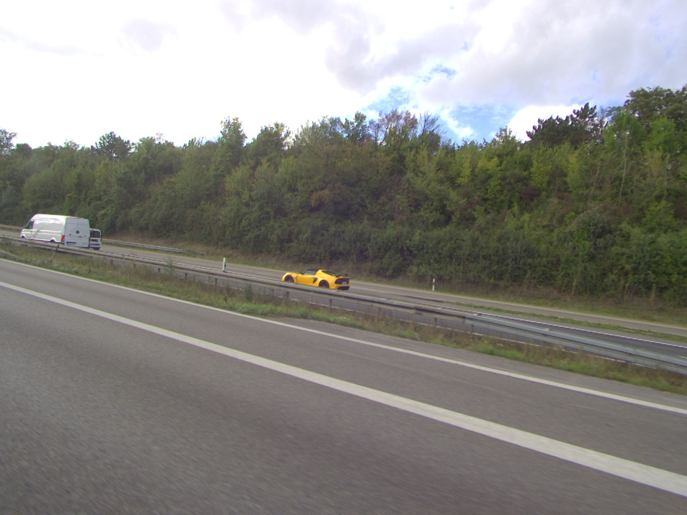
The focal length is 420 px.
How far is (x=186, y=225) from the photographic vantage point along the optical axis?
5104 cm

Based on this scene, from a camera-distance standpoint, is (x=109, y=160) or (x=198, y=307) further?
(x=109, y=160)

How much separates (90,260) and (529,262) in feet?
100

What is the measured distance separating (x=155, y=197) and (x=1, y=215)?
29.3m

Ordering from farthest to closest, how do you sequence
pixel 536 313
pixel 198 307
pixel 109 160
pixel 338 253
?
1. pixel 109 160
2. pixel 338 253
3. pixel 536 313
4. pixel 198 307

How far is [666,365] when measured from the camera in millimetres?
10242

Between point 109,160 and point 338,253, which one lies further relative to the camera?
point 109,160

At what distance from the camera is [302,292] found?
51.8 ft

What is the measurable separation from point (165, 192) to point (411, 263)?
1276 inches

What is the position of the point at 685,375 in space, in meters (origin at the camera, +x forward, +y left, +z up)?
(10.29, -8.28, -2.74)

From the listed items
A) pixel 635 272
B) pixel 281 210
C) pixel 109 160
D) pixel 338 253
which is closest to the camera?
pixel 635 272

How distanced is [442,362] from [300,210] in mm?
38311

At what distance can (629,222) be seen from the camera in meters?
35.3

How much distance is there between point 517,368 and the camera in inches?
344

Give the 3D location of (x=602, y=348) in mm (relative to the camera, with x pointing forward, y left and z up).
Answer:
(10992, -6694, -2266)

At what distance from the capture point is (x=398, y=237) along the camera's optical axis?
131 ft

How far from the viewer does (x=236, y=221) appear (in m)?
46.5

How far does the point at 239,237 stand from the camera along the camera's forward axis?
4674 centimetres

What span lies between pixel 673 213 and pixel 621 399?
3759cm

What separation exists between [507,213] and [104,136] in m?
73.0

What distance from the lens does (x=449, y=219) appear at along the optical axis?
44.0 m

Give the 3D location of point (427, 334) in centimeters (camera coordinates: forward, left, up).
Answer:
(1192, -235, -209)

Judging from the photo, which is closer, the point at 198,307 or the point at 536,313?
the point at 198,307
